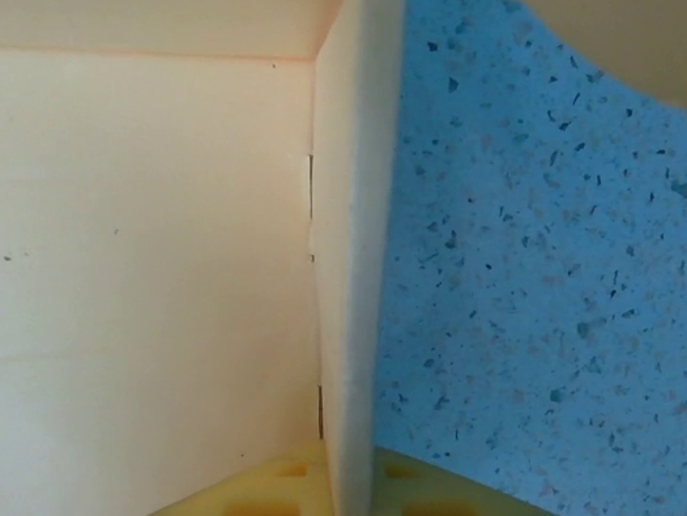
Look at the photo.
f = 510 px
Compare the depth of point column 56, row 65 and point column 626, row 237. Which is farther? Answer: Point column 626, row 237
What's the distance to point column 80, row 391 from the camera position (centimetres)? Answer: 8.8 cm
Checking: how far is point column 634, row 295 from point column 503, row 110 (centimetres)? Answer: 5.9 cm
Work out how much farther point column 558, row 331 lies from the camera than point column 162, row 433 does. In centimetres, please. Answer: 2.8 cm
